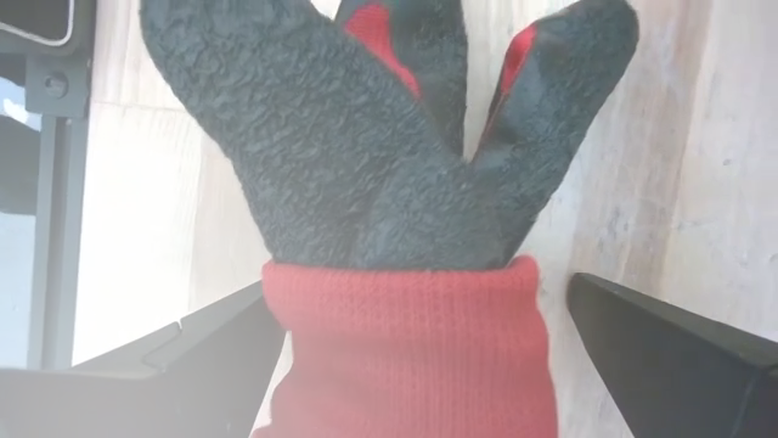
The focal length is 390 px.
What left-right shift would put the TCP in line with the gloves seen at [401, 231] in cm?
0.9 centimeters to the left.

